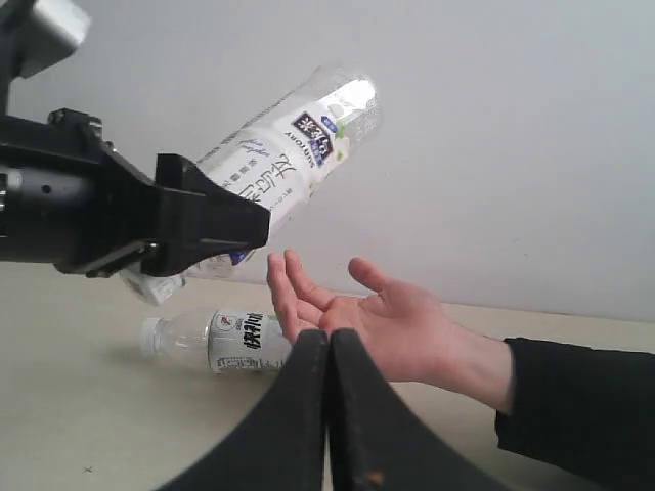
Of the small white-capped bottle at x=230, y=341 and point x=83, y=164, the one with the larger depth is the small white-capped bottle at x=230, y=341.
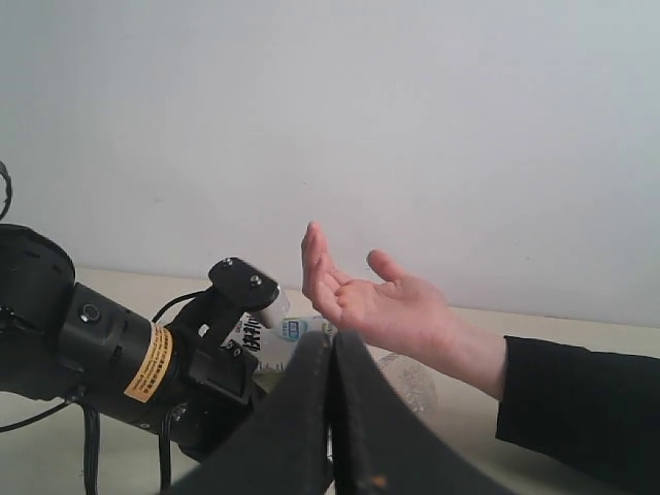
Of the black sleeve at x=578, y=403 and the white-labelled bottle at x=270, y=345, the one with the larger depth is the white-labelled bottle.
